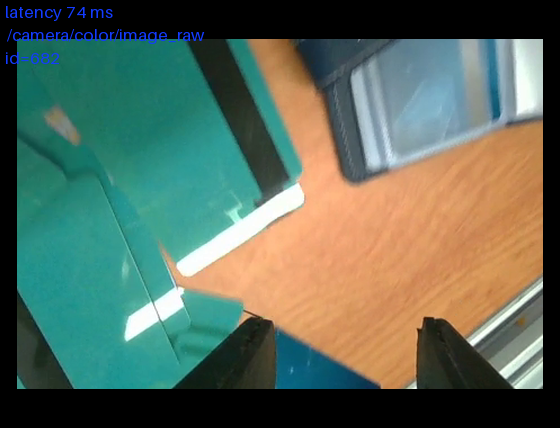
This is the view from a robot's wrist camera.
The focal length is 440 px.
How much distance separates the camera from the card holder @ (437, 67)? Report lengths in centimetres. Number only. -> 17.0
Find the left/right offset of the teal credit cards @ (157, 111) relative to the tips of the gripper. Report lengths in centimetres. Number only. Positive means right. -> -6.3
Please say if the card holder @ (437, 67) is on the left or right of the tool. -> right
